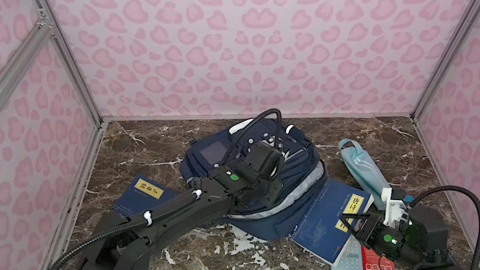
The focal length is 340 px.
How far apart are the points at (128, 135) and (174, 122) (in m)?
0.166
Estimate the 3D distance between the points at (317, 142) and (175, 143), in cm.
49.1
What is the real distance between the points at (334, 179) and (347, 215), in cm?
30.0
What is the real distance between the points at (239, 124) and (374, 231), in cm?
57.6
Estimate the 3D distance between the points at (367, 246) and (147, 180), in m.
0.661
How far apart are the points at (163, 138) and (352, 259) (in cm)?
71.5
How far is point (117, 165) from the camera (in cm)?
110.1
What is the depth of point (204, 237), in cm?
94.1
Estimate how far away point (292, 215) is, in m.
0.834
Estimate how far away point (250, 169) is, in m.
0.657
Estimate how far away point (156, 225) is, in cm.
49.1
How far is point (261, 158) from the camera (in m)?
0.648
